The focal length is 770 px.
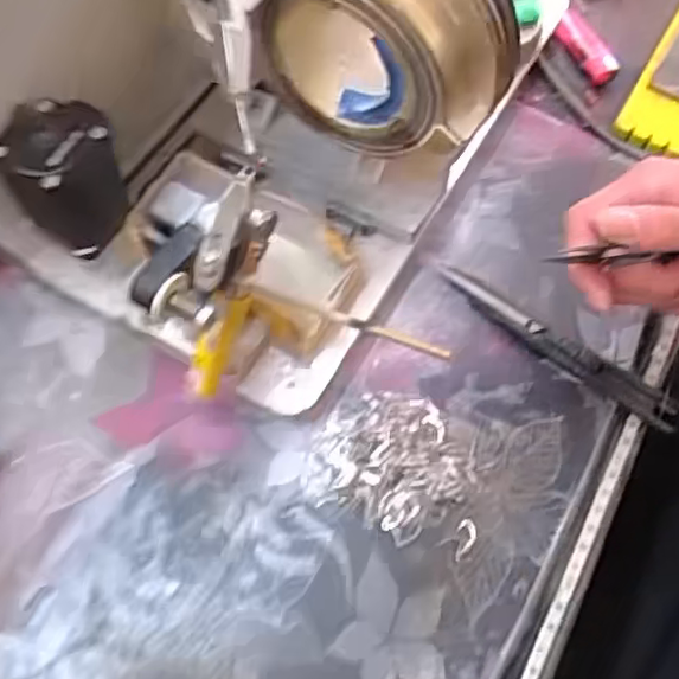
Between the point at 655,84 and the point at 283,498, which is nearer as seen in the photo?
the point at 283,498

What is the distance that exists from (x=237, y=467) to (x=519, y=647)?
154 mm

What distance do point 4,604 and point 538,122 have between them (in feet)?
1.309

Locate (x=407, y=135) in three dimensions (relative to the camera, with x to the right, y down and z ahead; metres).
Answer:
(0.029, -0.086, 0.319)

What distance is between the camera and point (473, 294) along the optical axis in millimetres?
424

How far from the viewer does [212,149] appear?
43.1cm

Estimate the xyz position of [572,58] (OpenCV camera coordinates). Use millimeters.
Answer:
(157, -189, 500)

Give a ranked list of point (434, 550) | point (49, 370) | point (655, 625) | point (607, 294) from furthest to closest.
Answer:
point (655, 625), point (49, 370), point (434, 550), point (607, 294)

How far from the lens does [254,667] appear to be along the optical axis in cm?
35.3

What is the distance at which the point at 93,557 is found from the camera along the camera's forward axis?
1.223 ft

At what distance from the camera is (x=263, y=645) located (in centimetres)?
35.7

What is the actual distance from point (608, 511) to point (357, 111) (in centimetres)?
22.7

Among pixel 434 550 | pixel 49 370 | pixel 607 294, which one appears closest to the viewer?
pixel 607 294

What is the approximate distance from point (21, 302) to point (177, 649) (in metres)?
0.201

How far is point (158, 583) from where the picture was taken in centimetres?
36.9

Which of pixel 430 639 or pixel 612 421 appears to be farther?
pixel 612 421

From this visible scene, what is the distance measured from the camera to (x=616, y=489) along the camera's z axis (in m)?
0.387

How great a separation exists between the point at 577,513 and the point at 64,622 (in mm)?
242

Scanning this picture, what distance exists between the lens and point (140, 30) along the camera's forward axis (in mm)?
396

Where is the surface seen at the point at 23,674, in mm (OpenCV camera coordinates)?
(-137, 145, 352)

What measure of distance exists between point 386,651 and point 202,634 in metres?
0.083

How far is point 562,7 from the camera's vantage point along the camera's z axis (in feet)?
1.659

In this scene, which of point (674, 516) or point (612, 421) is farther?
point (674, 516)
